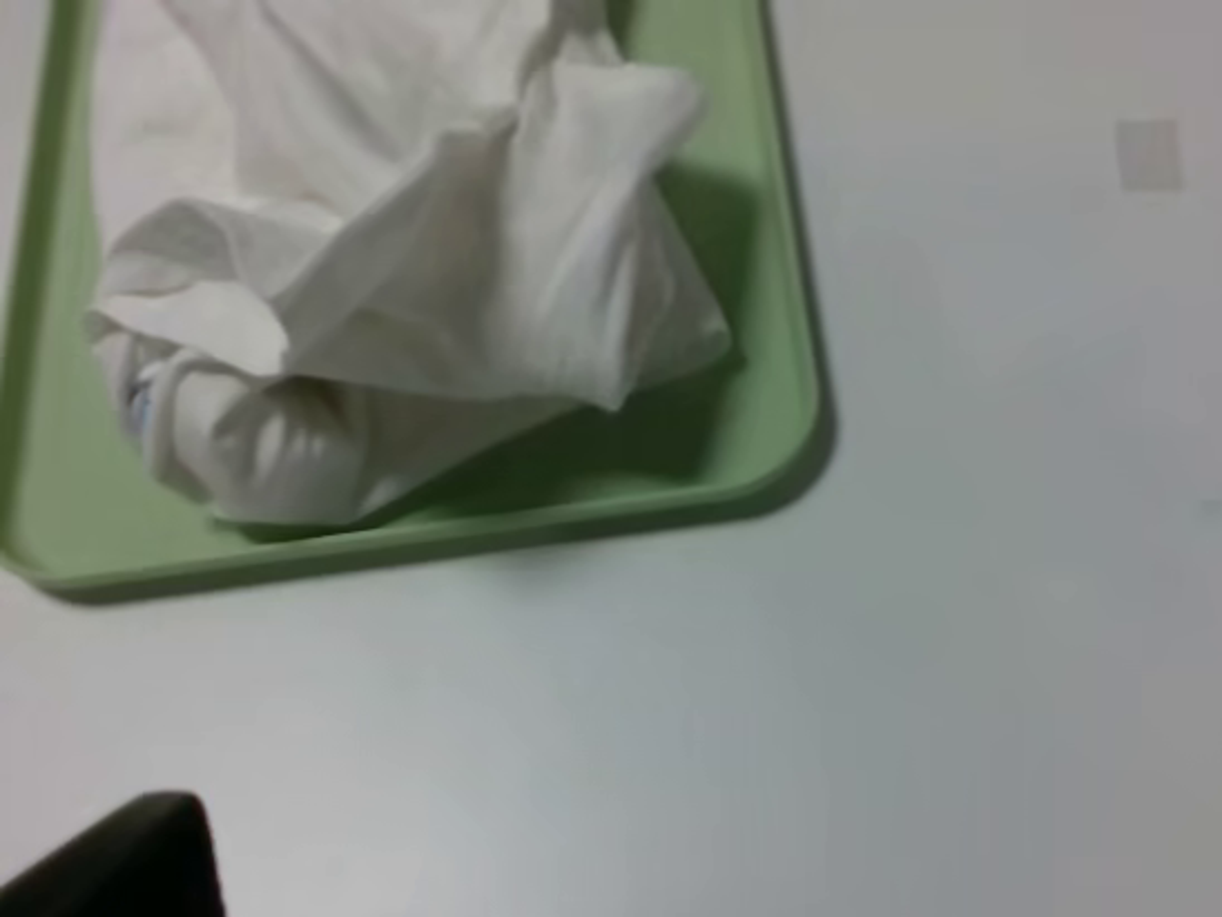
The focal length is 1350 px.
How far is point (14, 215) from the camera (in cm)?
48.3
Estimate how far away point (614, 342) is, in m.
0.338
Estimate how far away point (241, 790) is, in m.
0.391
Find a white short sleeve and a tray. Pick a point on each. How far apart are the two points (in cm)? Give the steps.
White short sleeve: at (402, 244), depth ≈ 32.2 cm
Tray: at (772, 335), depth ≈ 42.4 cm
Offset across the image ≈ 9.1 cm
Depth offset = 42.4 − 32.2 = 10.2 cm
Total distance = √(offset across the image² + depth offset²) = √(9.1² + 10.2²) = 13.7 cm
